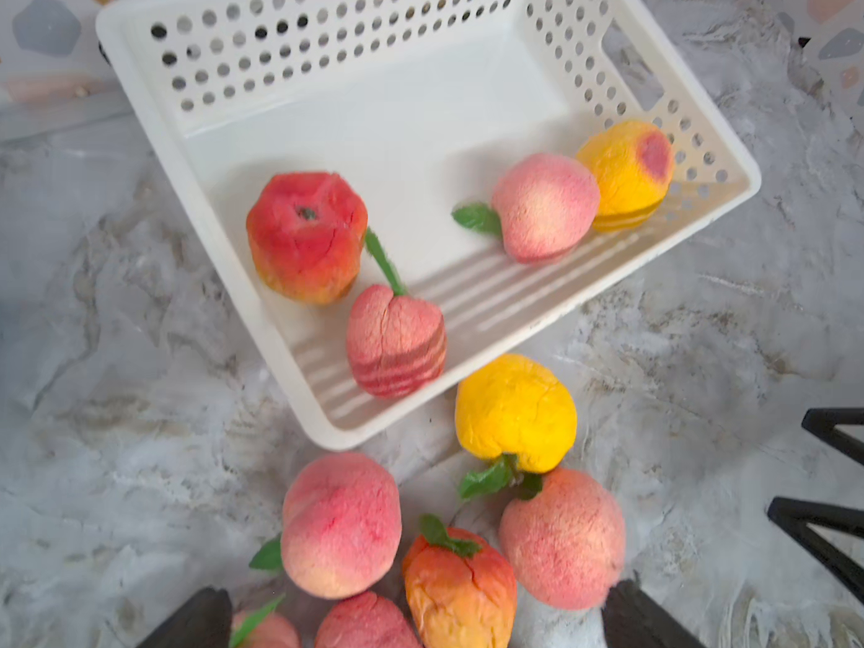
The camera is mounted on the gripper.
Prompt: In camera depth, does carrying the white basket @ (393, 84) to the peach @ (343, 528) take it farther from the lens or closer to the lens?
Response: closer

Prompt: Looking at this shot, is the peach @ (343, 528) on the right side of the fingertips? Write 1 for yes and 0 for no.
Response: 0

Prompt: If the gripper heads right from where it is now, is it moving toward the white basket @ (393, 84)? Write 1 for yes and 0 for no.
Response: 0

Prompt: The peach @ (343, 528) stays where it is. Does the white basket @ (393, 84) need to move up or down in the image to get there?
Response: down

